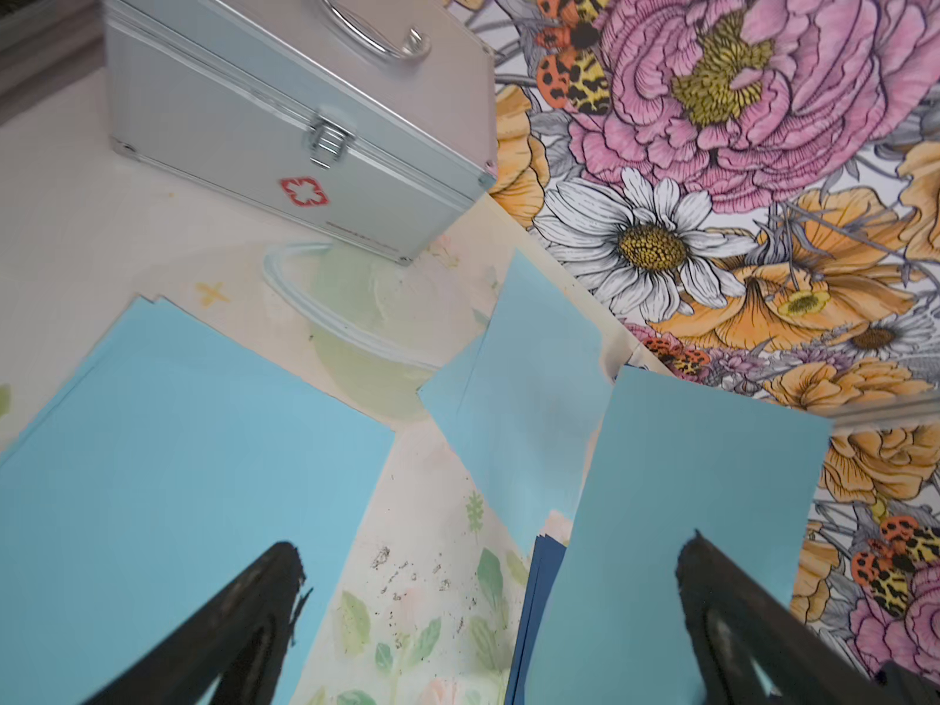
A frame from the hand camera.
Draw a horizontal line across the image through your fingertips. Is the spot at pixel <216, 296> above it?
yes
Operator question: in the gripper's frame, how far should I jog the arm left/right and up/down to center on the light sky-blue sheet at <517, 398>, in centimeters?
right by 3 centimeters, down by 19 centimeters
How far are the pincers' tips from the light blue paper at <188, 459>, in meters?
approximately 0.28 meters
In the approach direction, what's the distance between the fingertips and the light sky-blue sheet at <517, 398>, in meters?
approximately 0.35 meters
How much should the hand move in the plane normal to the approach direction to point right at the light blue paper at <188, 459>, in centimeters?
left by 21 centimeters, down by 10 centimeters
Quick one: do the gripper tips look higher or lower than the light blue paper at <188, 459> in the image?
lower
